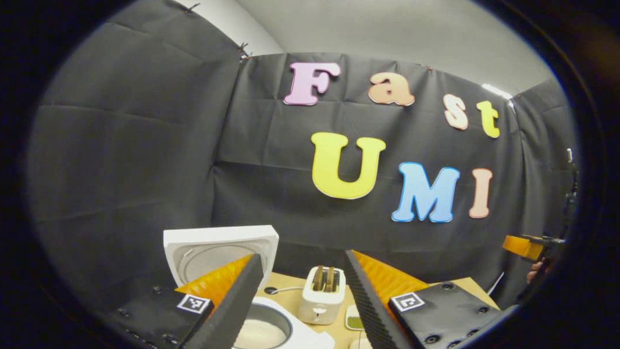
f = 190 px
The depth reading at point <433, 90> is 83.8 centimeters.
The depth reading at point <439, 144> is 82.1 centimeters.
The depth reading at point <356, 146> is 90.7 centimeters.
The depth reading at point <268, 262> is 42.3 centimeters.
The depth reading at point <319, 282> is 54.4 centimeters.
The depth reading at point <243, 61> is 101.1 centimeters.
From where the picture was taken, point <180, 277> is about 25.7 centimeters away.
